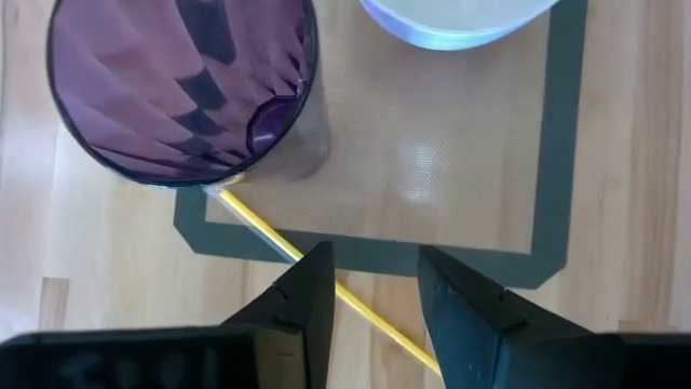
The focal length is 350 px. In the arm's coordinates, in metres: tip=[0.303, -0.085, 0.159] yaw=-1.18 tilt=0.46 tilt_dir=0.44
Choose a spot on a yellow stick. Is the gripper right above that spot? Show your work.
Yellow stick: at (364, 310)
Where the gripper would land: (366, 243)
Gap right in the picture ≈ -0.003 m
Gap up in the picture ≈ -0.060 m
Picture right, in the arm's axes = (cos(yaw), sin(yaw)) = (cos(-1.18), sin(-1.18)) = (0.381, -0.925)
Picture up, in the arm's axes = (-sin(yaw), cos(yaw)) = (0.925, 0.381)
Move = gap right × picture right + gap up × picture up = -0.003 × (0.381, -0.925) + (-0.060) × (0.925, 0.381) = (-0.057, -0.020) m
New position = tip + move = (0.303, -0.085) + (-0.057, -0.020) = (0.246, -0.105) m
Distance to move = √((-0.057)² + (-0.020)²) = 0.060 m
Lined up (within 0.02 m)? 0.060 ≥ 0.02, so no
